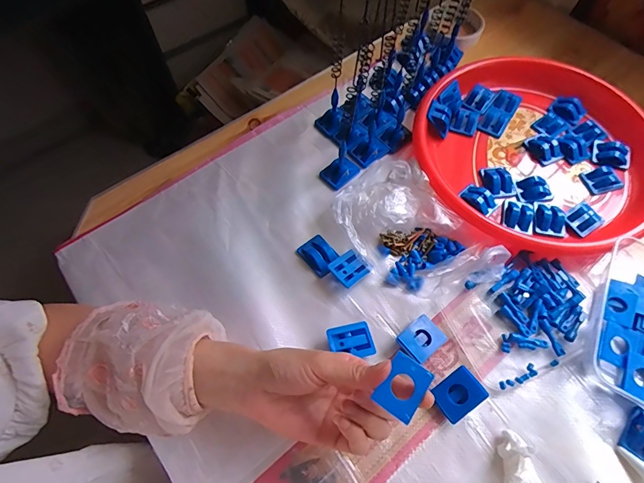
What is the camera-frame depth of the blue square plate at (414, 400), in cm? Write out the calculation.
Edges: (417, 362), (388, 412)
Physical size across the line of sight ~ 4.2 cm
Size in pixels = sqrt((417 - 388)**2 + (412 - 362)**2) = 58 px
Focal length ~ 370 px
Distance = focal length * physical size / size in pixels = 370 * 4.2 / 58 = 26.8 cm
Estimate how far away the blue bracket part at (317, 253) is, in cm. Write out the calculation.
Edges: (303, 244), (329, 272)
Physical size across the line of sight ~ 4.3 cm
Size in pixels = sqrt((329 - 303)**2 + (272 - 244)**2) = 38 px
Distance = focal length * physical size / size in pixels = 370 * 4.3 / 38 = 41.9 cm
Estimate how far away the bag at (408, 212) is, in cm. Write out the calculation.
Edges: (369, 167), (491, 281)
Physical size across the line of sight ~ 18.6 cm
Size in pixels = sqrt((491 - 369)**2 + (281 - 167)**2) = 167 px
Distance = focal length * physical size / size in pixels = 370 * 18.6 / 167 = 41.2 cm
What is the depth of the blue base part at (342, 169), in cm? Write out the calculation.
Edges: (346, 148), (319, 176)
Physical size across the line of sight ~ 4.8 cm
Size in pixels = sqrt((346 - 319)**2 + (176 - 148)**2) = 39 px
Distance = focal length * physical size / size in pixels = 370 * 4.8 / 39 = 45.5 cm
